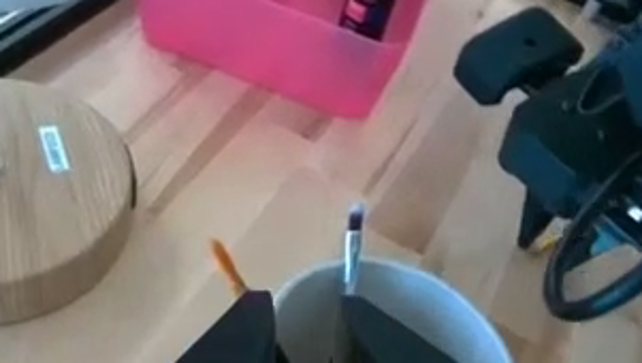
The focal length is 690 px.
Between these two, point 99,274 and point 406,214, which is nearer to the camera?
point 99,274

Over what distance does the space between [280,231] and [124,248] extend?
0.285ft

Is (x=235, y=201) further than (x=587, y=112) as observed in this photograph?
Yes

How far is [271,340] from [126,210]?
267 mm

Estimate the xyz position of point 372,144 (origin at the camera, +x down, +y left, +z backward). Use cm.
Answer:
(-2.4, -3.2, -45.8)

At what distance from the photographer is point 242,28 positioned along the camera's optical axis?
17.39 inches

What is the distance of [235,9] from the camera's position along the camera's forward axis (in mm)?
432

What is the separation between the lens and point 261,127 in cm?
44.3

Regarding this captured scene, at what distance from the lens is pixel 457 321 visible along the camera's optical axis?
239 mm

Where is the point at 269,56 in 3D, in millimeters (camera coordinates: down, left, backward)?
(-80, 34, -450)

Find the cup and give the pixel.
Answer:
[431, 323]

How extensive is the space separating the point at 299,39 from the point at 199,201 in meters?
0.123

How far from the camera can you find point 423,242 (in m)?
0.406

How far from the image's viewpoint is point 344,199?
1.364 ft

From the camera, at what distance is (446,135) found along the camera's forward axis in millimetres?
483

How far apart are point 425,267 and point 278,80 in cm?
15.9

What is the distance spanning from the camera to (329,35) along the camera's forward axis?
0.425 metres

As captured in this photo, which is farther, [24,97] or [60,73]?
[60,73]
